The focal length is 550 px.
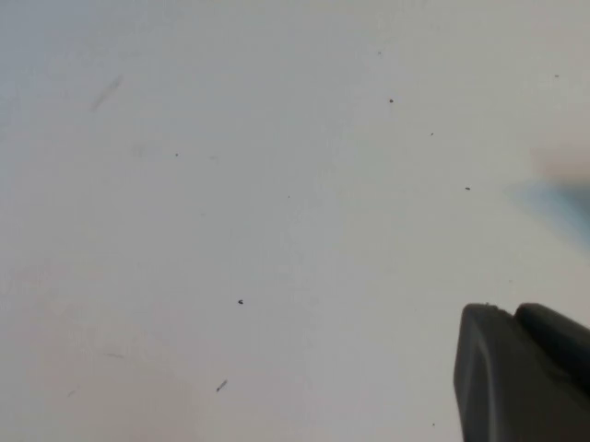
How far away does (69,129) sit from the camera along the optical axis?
39.6 centimetres

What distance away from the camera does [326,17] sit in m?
0.51

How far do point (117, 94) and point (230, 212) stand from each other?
0.16 m

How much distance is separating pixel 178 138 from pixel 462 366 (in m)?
0.31

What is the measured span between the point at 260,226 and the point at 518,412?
0.26 meters

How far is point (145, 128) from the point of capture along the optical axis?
39.5cm

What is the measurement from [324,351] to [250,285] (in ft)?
0.19

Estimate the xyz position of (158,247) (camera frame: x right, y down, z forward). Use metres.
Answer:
(-0.077, 0.011, 0.321)

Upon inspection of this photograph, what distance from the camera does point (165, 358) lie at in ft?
0.88

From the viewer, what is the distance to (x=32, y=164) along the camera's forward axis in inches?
14.75

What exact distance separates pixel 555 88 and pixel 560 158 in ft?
0.28

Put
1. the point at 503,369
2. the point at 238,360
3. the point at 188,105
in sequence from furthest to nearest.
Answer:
1. the point at 188,105
2. the point at 238,360
3. the point at 503,369

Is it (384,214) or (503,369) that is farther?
(384,214)

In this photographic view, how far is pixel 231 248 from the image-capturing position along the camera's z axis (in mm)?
316

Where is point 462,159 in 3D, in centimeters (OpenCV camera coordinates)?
(10.9, -4.4, 35.6)

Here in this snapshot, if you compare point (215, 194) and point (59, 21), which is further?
point (59, 21)

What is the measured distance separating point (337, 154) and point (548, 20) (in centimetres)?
25.5

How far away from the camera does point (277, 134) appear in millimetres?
390

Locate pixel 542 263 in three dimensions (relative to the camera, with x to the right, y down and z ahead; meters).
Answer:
(0.129, 0.018, 0.288)

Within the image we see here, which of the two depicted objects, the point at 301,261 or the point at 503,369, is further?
the point at 301,261

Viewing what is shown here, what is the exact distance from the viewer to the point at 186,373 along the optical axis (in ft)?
0.85

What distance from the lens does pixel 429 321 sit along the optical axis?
10.55 inches

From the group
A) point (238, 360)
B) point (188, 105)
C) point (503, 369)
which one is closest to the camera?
point (503, 369)
